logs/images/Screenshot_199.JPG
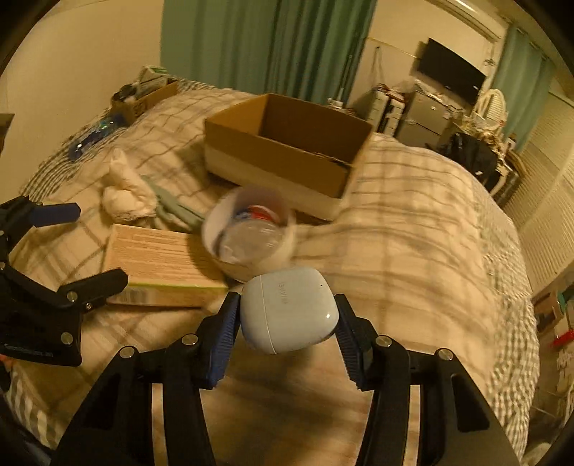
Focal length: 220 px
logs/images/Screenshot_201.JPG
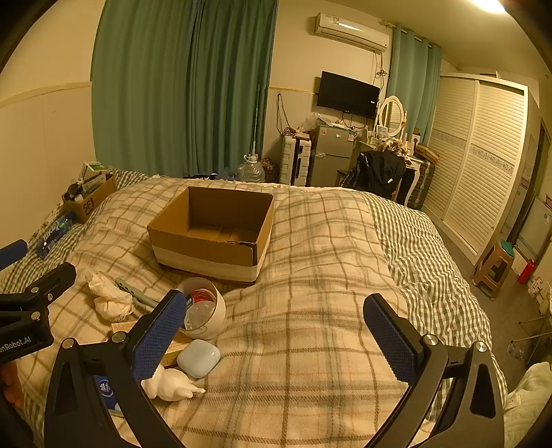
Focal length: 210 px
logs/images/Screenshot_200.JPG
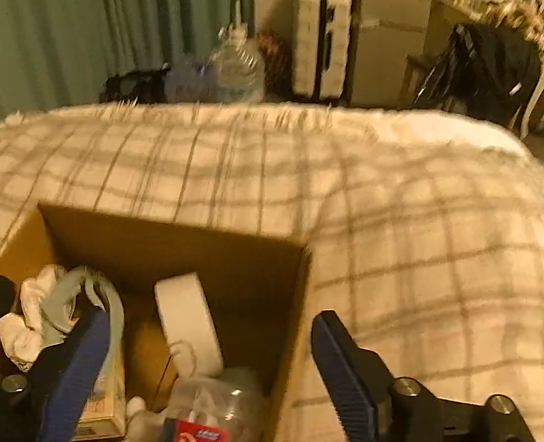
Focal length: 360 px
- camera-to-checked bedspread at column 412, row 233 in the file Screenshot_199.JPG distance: 22.4 cm
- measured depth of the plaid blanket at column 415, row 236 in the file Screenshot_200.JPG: 29.8 cm
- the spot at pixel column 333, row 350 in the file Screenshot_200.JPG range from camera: 9.7 cm
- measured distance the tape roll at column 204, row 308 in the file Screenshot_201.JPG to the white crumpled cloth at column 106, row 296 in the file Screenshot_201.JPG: 14.3 cm
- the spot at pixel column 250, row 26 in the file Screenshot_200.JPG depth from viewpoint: 193.7 cm
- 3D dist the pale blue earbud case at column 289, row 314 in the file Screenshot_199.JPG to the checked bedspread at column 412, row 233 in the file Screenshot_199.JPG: 19.6 cm
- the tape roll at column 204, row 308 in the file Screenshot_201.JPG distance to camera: 25.2 cm
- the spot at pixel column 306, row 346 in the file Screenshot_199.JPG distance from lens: 9.3 cm
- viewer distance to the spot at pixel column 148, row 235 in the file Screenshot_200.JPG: 24.2 cm
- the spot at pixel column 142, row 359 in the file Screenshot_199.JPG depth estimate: 6.1 cm
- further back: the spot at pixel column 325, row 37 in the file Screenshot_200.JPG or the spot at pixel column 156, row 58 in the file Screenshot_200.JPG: the spot at pixel column 156, row 58 in the file Screenshot_200.JPG
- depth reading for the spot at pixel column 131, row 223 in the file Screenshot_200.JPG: 23.6 cm
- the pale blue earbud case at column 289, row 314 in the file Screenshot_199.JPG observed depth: 9.5 cm
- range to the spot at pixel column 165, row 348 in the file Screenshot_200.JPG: 27.5 cm
